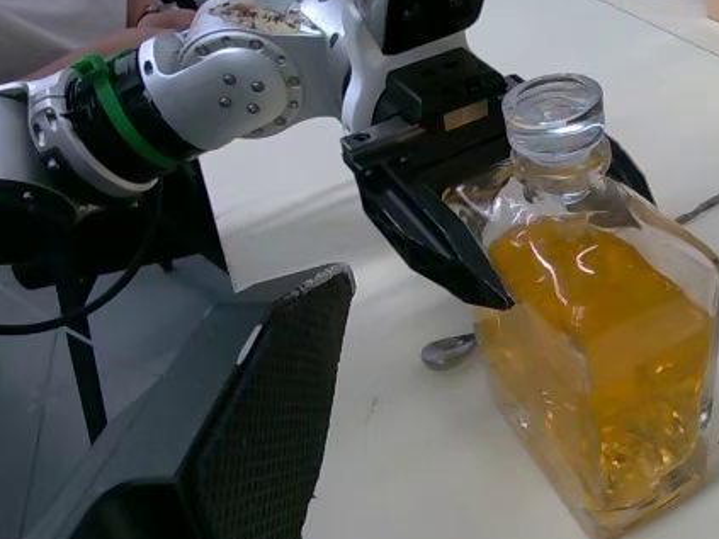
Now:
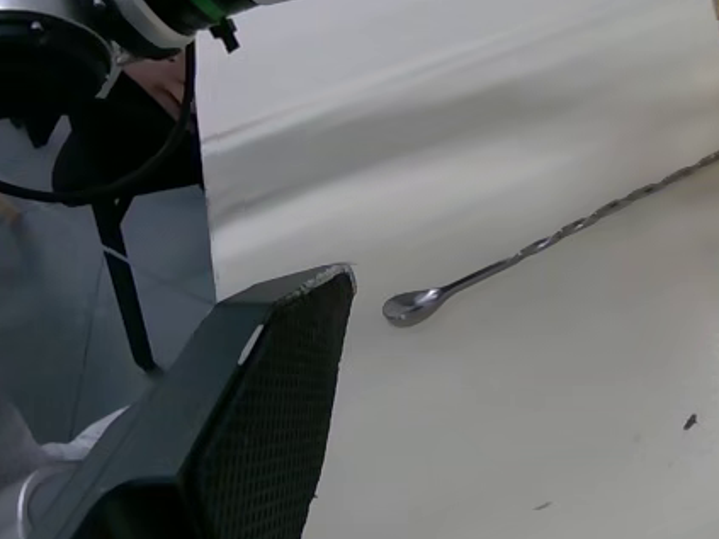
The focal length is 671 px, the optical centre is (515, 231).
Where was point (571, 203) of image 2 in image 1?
hidden
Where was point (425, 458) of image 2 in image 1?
[483, 486]
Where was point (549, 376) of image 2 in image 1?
hidden
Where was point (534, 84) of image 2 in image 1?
hidden
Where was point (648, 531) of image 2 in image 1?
[700, 535]
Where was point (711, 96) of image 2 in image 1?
[697, 150]
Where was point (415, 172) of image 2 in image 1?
hidden
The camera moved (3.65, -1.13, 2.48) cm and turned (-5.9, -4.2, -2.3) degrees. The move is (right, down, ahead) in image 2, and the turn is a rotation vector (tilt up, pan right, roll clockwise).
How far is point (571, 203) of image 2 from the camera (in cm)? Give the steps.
In image 1: hidden, so can't triangulate
Depth ~ 33.5 cm
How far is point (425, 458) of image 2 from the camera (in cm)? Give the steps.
In image 1: (483, 486)
Lens distortion: small
With the camera's turn undone = (483, 486) rotated by (5.9, 4.2, 2.3) degrees = (524, 409)
Shift in x = 524 - 425 = 99 px
Pixels from centre = 524 - 515 = 9 px
Depth = (focal length * move right - pixels from centre * move ahead) / shift = (671 * 3.65 - 9 * 2.48) / 99 = (2449.15 - 22.32) / 99 = 2426.83 / 99 = 24.5 cm
